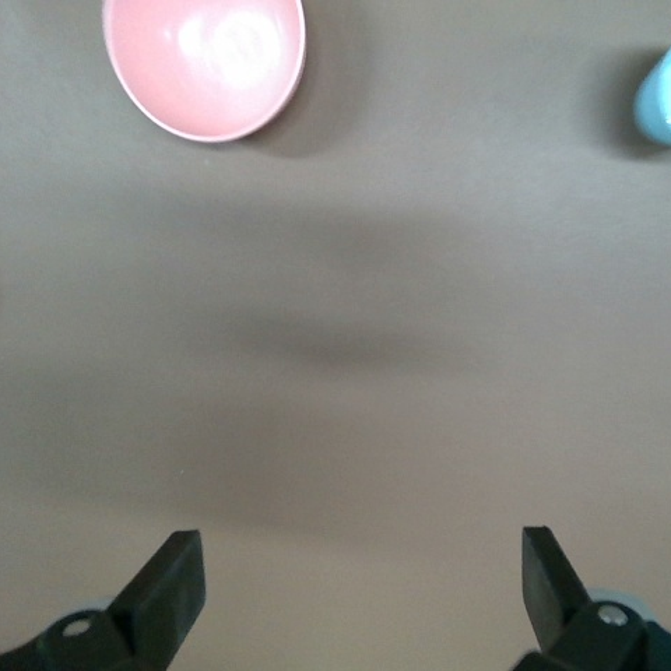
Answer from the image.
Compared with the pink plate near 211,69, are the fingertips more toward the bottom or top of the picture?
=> bottom
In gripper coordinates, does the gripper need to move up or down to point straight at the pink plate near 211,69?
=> up
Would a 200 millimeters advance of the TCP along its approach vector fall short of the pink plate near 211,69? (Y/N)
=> Y
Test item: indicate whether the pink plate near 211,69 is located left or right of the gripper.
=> left
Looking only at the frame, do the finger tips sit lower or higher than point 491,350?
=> lower
